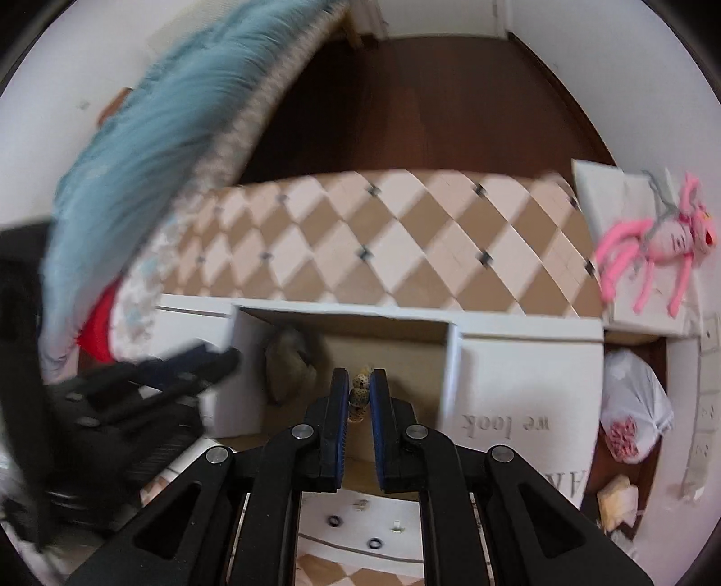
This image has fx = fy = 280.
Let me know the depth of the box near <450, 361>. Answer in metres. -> 0.16 metres
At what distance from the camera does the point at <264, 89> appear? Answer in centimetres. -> 51 centimetres
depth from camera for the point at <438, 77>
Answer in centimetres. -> 98 centimetres
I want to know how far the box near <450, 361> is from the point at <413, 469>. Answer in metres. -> 0.11 metres
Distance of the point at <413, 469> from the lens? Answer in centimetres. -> 7 centimetres
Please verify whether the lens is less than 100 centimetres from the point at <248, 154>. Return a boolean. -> true
